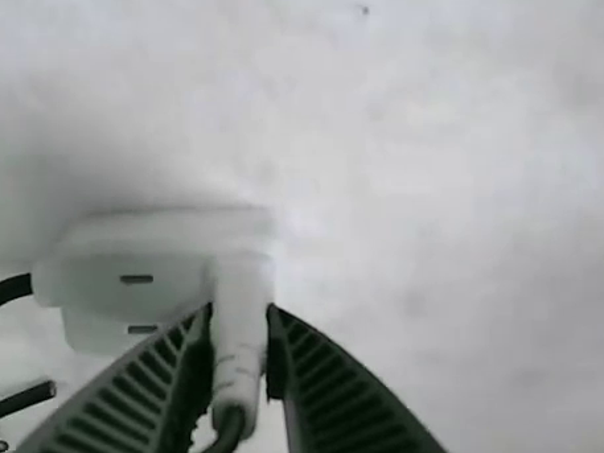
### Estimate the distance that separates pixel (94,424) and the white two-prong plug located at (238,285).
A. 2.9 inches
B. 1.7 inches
B

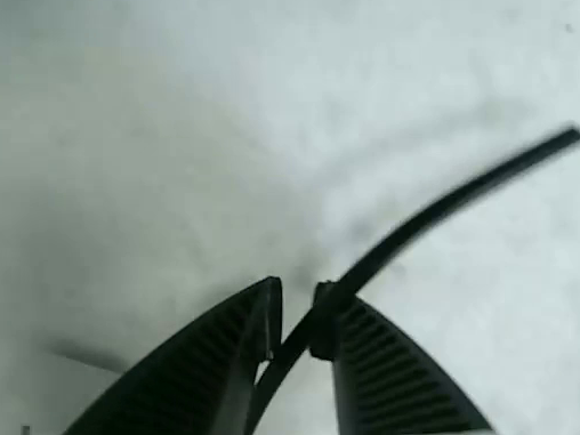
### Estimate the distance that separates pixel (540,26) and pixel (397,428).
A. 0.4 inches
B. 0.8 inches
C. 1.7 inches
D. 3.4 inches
D

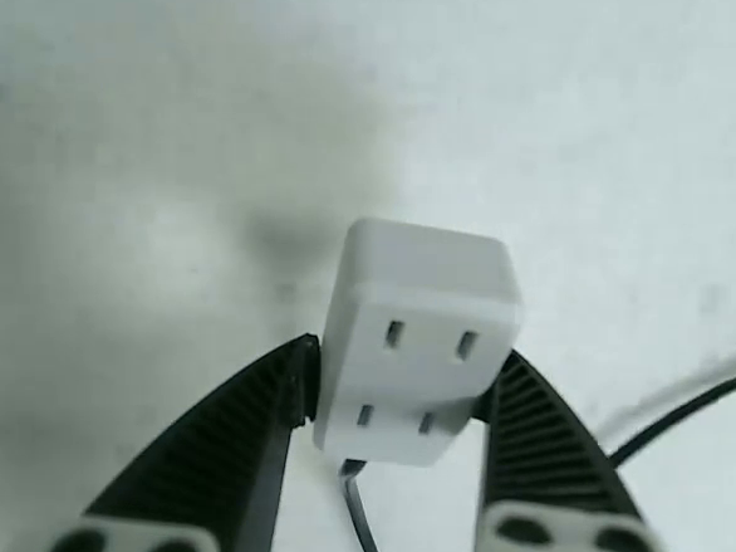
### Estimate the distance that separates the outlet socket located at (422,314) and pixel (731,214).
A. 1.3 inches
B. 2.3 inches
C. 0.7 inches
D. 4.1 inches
D

